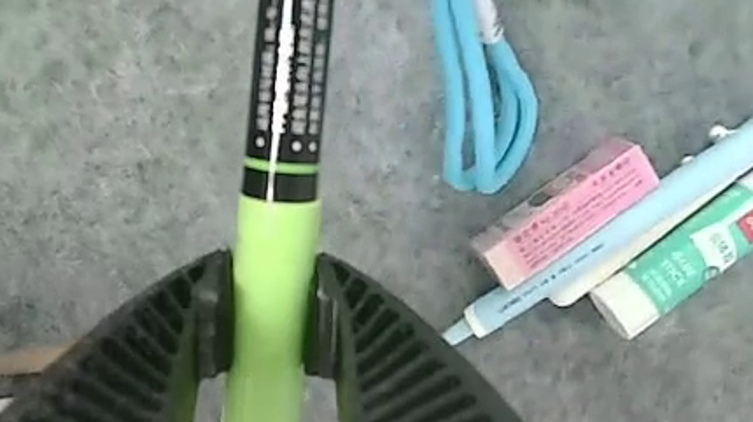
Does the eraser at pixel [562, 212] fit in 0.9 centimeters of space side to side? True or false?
false
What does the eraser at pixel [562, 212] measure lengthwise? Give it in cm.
Maybe 6.1 centimeters.
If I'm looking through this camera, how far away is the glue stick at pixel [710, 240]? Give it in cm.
Roughly 25.0 centimeters.
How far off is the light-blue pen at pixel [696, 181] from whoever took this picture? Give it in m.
It's about 0.252 meters away.
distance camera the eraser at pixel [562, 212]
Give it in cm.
Close to 24.4 centimeters.
